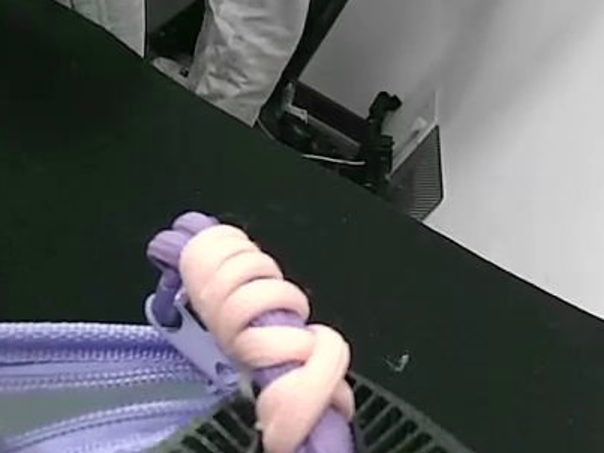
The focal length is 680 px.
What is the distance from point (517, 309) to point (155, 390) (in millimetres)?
507

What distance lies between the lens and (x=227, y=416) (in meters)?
0.112

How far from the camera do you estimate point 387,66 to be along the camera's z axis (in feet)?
6.182

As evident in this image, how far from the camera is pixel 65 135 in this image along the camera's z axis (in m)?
0.475

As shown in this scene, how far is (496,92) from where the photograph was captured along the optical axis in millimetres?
1389

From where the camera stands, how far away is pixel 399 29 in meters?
1.822

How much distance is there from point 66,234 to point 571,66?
1.001 metres

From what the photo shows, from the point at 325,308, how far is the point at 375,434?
0.380 m

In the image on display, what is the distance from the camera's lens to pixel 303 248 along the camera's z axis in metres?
0.514

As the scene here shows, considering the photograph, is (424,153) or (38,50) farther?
(424,153)

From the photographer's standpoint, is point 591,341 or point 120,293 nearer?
point 120,293

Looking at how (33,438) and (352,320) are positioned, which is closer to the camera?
(33,438)

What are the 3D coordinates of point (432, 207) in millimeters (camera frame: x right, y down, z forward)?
(278, -40, 1432)

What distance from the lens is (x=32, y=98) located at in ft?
1.589

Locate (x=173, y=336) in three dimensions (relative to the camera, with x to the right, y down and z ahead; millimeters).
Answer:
(-27, 23, 146)

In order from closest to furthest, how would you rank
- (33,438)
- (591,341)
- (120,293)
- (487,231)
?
(33,438), (120,293), (591,341), (487,231)

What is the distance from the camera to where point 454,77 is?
1.611 meters

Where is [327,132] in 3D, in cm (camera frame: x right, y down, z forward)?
(7.1, -25.9, 189.9)

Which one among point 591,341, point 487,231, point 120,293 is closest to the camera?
point 120,293

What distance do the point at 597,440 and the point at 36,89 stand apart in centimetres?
50.8

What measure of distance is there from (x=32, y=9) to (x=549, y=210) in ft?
2.614

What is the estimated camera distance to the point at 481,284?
593 millimetres
